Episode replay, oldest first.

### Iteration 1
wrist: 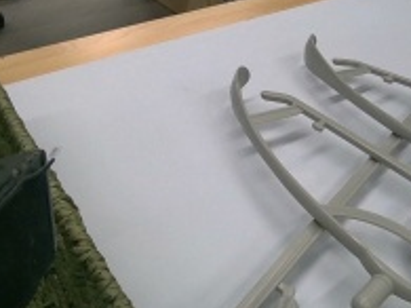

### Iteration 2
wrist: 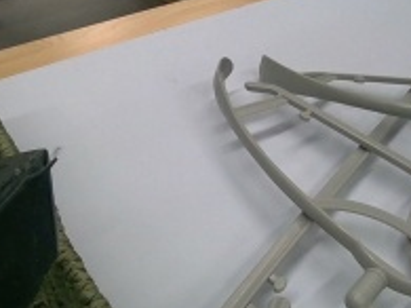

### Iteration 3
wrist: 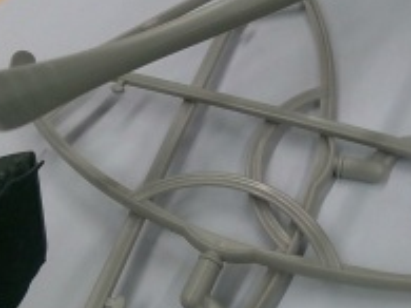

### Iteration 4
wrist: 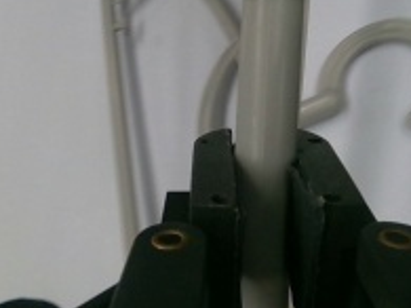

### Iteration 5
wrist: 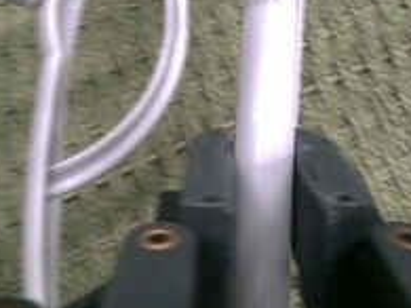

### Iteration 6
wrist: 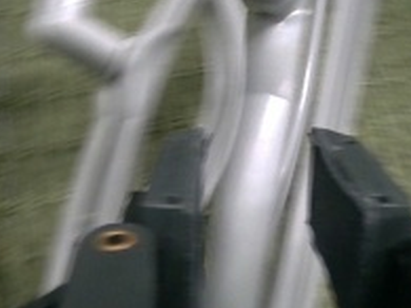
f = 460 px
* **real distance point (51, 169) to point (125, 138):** 0.071 metres
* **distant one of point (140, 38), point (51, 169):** Point (51, 169)
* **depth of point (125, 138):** 0.155 metres
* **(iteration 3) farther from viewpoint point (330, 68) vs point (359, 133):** Point (330, 68)
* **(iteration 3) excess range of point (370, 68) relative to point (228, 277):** 0.067 metres
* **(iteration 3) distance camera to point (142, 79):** 0.318 metres
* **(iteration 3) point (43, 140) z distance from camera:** 0.337 metres
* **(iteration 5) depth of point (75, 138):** 0.195 metres
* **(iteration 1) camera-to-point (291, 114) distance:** 0.394 metres
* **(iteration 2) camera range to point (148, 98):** 0.414 metres
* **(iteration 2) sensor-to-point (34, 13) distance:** 1.866 metres
